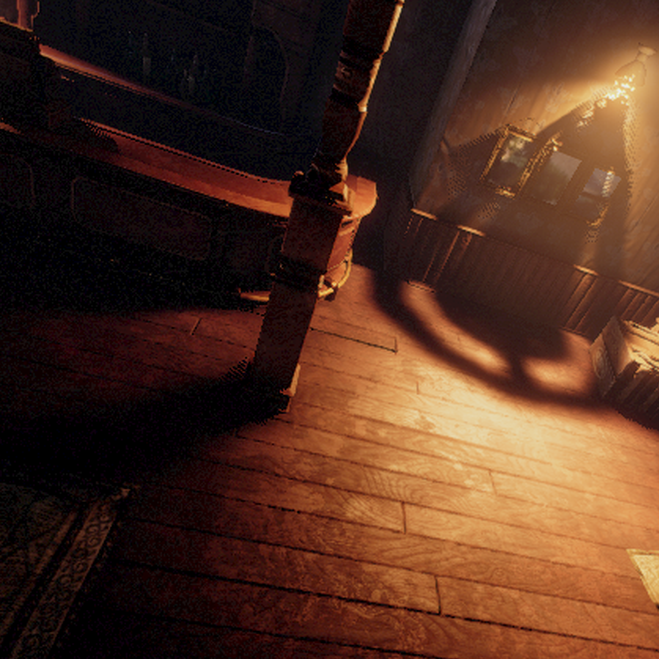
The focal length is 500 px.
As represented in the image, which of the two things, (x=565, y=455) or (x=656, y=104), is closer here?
(x=565, y=455)

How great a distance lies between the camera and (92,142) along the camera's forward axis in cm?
430

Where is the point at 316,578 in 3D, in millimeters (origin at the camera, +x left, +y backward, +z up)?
(61, -2798, -1411)

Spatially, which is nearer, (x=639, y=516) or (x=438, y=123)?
(x=639, y=516)

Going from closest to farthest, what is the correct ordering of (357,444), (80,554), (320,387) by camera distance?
(80,554)
(357,444)
(320,387)

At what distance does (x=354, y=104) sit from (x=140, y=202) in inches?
90.6

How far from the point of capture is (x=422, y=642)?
2630 millimetres

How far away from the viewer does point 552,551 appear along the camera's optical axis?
3.36 metres

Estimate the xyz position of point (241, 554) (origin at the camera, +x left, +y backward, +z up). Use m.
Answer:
(0.48, -2.81, -1.26)

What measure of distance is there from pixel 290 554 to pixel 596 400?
3.95m

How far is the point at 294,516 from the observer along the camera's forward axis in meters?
3.09

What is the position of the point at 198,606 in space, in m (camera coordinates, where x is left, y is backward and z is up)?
(0.64, -2.54, -1.39)

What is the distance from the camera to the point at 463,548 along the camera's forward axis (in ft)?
10.5

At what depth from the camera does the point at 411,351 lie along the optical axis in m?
4.95

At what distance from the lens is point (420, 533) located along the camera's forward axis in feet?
10.5

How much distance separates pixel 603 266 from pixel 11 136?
5.97 meters

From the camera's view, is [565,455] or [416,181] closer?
[565,455]

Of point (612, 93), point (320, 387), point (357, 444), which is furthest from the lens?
point (612, 93)

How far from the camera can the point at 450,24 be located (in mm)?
5844

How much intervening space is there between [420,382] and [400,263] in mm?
1983

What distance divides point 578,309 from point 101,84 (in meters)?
6.07

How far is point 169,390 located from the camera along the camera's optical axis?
368 centimetres

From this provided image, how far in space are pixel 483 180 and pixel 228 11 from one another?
3407mm
